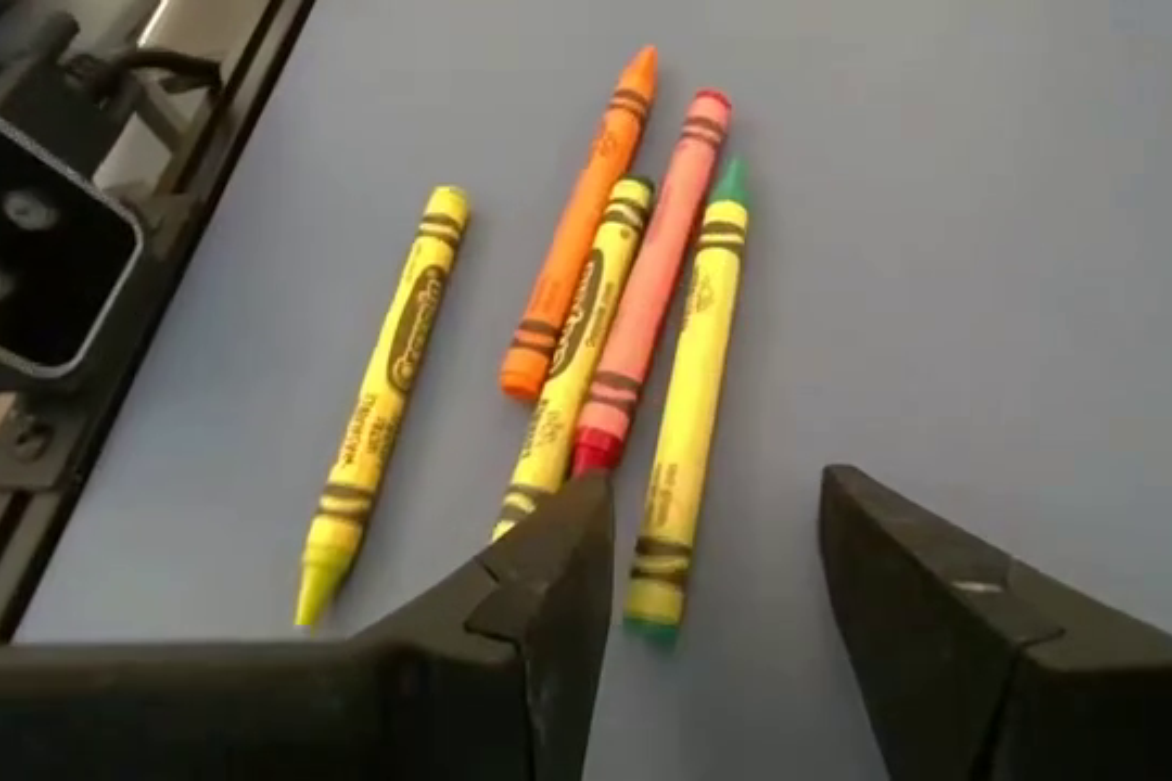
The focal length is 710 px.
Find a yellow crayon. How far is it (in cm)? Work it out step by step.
Pixel: (393, 365)
Edges: (303, 623), (459, 189)
Size in the image = √((459 − 303)² + (623 − 189)²) = 461 px
Real size ≈ 9.0 cm
Distance = focal length × real size ÷ size in the image = 710 × 9.0 ÷ 461 = 13.9 cm
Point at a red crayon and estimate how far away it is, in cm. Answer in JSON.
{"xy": [617, 382], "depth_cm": 12.1}
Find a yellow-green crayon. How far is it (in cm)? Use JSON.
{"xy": [654, 599], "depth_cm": 10.4}
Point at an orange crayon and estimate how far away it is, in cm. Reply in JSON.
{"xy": [626, 116], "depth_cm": 15.1}
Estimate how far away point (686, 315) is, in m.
0.126
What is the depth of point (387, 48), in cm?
19.6
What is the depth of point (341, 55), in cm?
20.1
